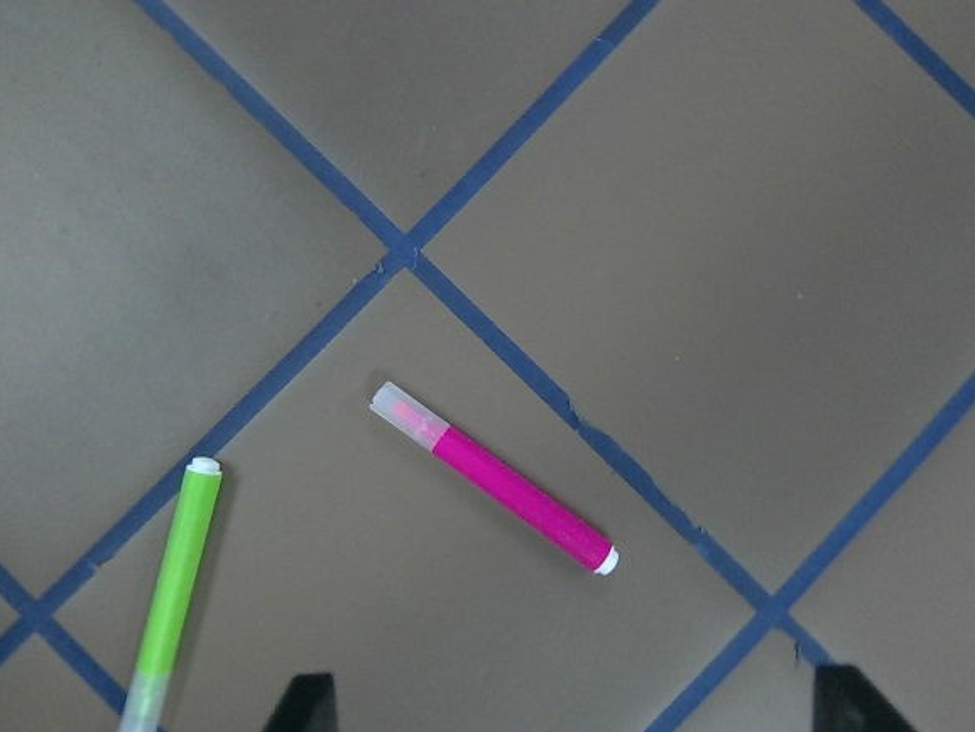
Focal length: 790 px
* **the pink pen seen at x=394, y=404 left/right from fingers:** left by 6.6 cm
* **forward fingertip travel left to the pink pen:** 20.6 cm
* **wrist frame vert delta from the tool axis to the pink pen:** up by 3.6 cm
